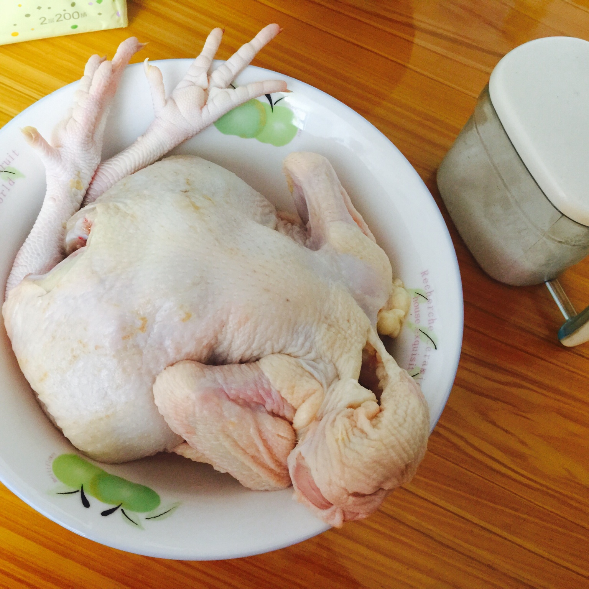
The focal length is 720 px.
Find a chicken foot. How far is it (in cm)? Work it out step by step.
Position in the image: (69, 161)
Endpoints: (7, 292), (131, 37)
Size in pixels = sqrt((131 - 7)^2 + (292 - 37)^2) = 284 px
Real size ≈ 13.0 cm
Depth = focal length * real size / size in pixels = 720 * 13.0 / 284 = 33.0 cm
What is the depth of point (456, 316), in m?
0.324
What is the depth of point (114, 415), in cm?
29.3
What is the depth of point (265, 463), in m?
0.296
